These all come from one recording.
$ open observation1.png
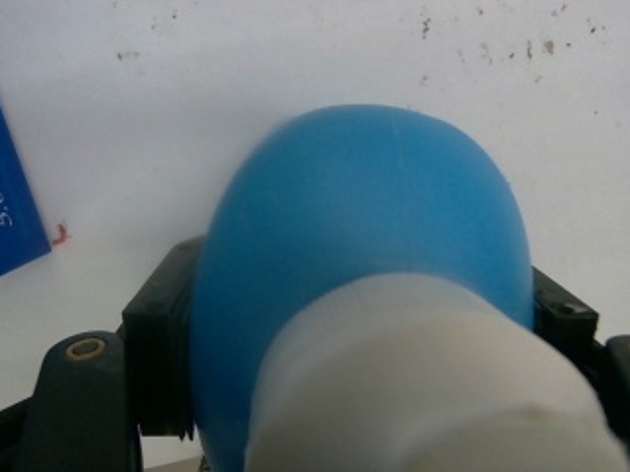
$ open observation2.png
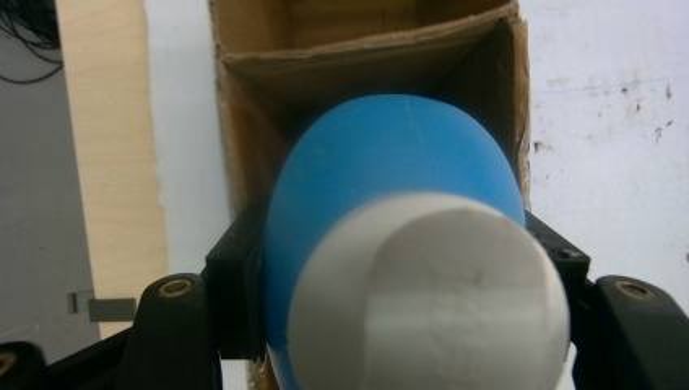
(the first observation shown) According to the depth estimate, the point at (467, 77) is 215 mm from the camera.
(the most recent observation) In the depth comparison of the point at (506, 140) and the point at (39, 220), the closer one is the point at (506, 140).
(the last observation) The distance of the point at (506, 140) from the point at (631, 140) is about 223 mm.
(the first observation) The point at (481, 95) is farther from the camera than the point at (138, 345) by 137 mm.
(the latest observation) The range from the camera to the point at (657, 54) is 262 mm.
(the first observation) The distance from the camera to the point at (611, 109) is 226 mm.
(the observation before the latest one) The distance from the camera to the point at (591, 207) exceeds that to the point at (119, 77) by 41 mm.
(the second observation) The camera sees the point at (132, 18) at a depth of 300 mm.
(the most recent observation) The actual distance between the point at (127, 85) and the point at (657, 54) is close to 425 mm.
